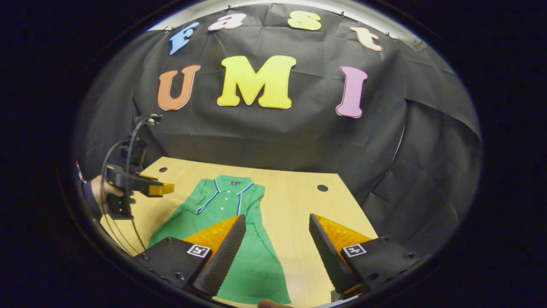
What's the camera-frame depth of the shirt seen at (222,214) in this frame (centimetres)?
39.9
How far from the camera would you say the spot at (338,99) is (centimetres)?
54.2
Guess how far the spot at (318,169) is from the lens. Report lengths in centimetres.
73.8
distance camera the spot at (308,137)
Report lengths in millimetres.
638
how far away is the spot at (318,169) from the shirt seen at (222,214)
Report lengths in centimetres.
55.4
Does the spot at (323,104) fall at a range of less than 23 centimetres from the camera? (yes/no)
No.
